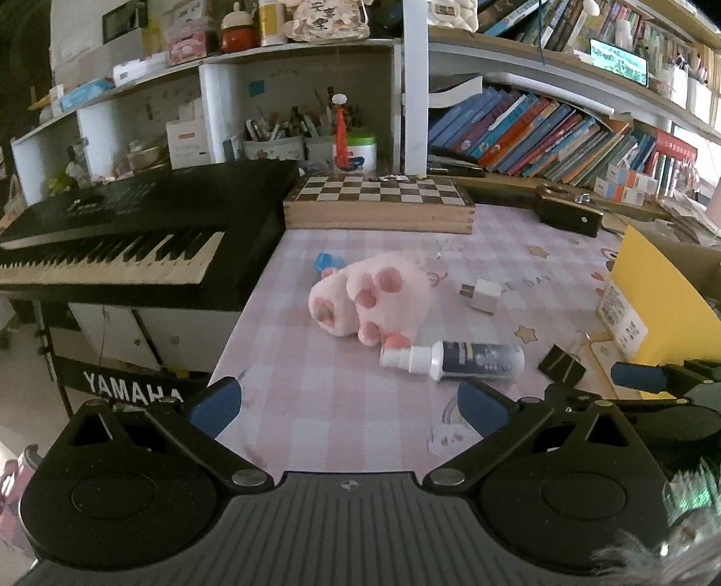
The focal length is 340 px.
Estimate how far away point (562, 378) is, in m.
0.249
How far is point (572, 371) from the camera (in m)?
0.247
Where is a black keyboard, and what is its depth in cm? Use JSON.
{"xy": [126, 235], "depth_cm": 48.5}
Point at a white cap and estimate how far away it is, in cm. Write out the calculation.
Pixel: (415, 360)
Endpoints: (380, 358), (431, 360)
Span in the image = √((431 − 380)² + (360 − 358)²) = 51 px
Physical span ≈ 4.1 cm
Depth = focal length × physical span ÷ span in the image = 340 × 4.1 ÷ 51 = 27.3 cm
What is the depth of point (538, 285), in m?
0.377
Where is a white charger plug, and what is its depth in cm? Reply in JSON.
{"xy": [483, 295], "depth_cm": 32.9}
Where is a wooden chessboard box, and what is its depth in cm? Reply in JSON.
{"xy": [379, 205], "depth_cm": 47.3}
